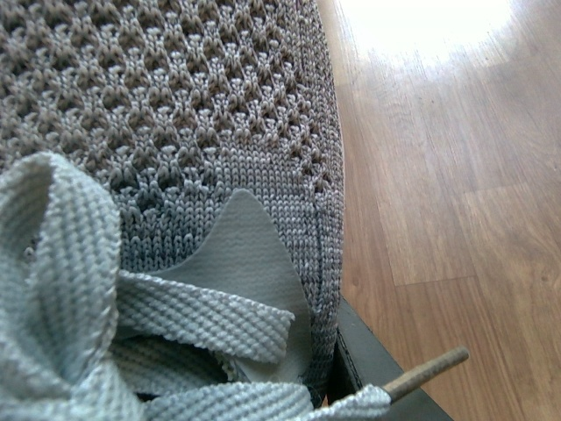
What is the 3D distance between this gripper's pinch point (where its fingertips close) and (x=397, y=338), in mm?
415

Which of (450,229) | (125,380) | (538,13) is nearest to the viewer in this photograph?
(125,380)

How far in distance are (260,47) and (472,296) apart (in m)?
0.483

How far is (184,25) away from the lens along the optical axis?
0.259ft

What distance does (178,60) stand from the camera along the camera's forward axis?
78mm

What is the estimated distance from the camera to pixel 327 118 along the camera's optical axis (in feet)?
0.291

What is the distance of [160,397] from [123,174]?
0.044 meters

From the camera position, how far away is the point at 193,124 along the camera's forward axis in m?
0.077

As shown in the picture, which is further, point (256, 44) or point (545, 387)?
point (545, 387)

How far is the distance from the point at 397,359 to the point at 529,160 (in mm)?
359

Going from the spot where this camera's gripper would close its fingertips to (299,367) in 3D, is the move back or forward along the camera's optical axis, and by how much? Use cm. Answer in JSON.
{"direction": "back", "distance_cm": 3.1}

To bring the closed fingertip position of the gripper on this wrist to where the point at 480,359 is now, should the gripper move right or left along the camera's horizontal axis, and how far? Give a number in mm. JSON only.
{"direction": "right", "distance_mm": 242}

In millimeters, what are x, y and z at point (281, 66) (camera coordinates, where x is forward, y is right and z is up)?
(86, 0, 37)

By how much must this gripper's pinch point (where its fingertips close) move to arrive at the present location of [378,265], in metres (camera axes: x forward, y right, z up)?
(0.409, 0.134, -0.051)

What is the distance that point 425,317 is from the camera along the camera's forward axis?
18.31 inches

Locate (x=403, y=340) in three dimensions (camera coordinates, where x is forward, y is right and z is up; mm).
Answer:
(459, 162, -167)

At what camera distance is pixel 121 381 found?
0.183 feet

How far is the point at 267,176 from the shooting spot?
0.079 m

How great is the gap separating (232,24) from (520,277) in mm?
517

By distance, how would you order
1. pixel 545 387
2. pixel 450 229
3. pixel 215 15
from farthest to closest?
1. pixel 450 229
2. pixel 545 387
3. pixel 215 15

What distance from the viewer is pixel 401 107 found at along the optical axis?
620mm

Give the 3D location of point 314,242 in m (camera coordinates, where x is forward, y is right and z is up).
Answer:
(0.078, 0.007, -0.006)

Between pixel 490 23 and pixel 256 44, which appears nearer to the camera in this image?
pixel 256 44

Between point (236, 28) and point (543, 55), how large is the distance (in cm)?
74.2

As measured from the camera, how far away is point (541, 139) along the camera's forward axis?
53.7cm

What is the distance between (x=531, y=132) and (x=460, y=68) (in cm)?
17.5
